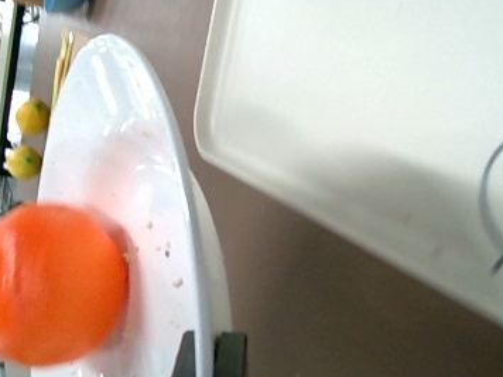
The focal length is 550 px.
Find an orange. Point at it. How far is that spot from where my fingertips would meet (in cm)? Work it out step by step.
Where the fingertips would meet: pixel (217, 366), depth ≈ 16.4 cm
Orange: pixel (44, 295), depth ≈ 23.0 cm
Ahead = object depth − fingertip depth = 23.0 − 16.4 = 6.6 cm
Right of the fingertips ≈ -7.7 cm
Down from the fingertips ≈ -0.6 cm
Distance = √(ahead² + right² + down²) = √(6.6² + (-7.7)² + (-0.6)²) = 10.2 cm
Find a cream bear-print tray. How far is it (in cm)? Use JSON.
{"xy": [452, 67], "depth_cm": 21.3}
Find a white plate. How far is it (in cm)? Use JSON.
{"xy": [113, 161], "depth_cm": 24.7}
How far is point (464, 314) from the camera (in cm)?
20.0
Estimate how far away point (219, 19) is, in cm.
39.7
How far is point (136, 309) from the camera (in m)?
0.243
